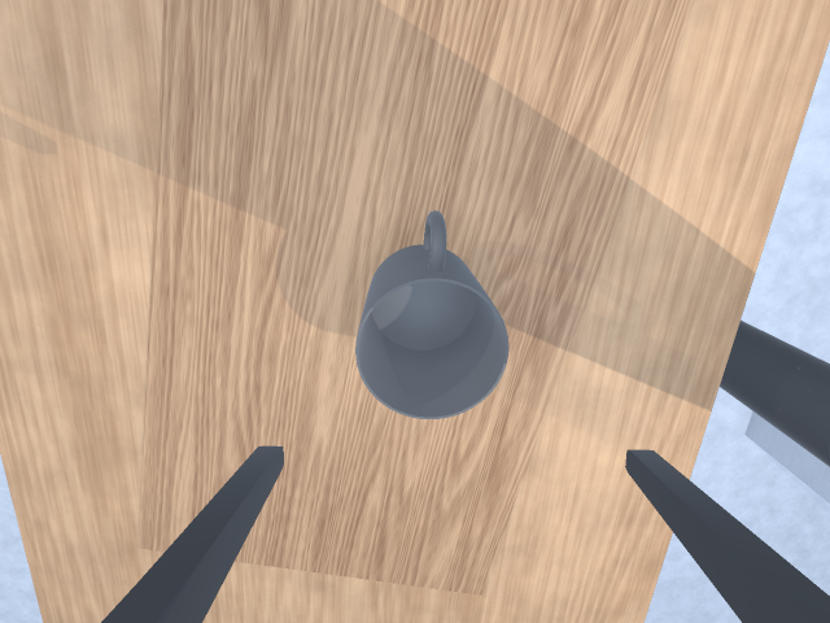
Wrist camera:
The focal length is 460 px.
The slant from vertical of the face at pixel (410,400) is 0 deg.
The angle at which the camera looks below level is 71 deg.
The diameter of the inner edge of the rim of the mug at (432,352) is 9.3 cm.
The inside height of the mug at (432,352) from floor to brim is 10.6 cm.
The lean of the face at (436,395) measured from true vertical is 0 deg.
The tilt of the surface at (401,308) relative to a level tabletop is 0 deg.
